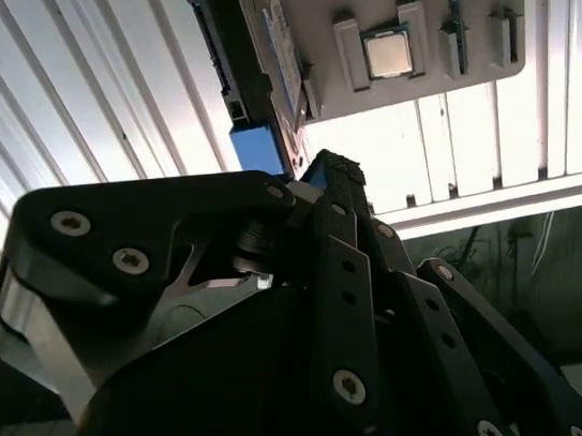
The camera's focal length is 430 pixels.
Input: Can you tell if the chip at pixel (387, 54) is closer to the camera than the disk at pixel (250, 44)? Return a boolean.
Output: false
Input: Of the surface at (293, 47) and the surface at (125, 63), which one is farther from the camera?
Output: the surface at (125, 63)
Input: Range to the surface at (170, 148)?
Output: 39.3 cm
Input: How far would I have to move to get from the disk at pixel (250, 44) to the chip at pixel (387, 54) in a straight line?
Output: 16.4 cm
